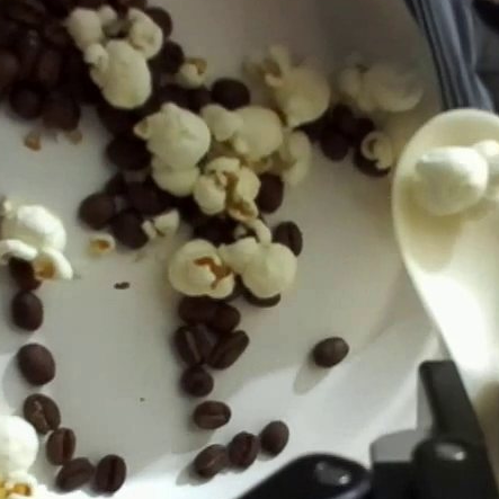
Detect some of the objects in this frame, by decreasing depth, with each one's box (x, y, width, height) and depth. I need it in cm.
1. brown coffee bean: [191, 400, 40, 30]; 22.6 cm
2. brown coffee bean: [206, 330, 44, 39]; 22.6 cm
3. brown coffee bean: [93, 455, 34, 39]; 21.5 cm
4. white popcorn: [168, 239, 67, 59]; 20.9 cm
5. brown coffee bean: [23, 393, 38, 42]; 20.4 cm
6. brown coffee bean: [16, 344, 40, 42]; 20.2 cm
7. white popcorn: [84, 39, 68, 70]; 19.3 cm

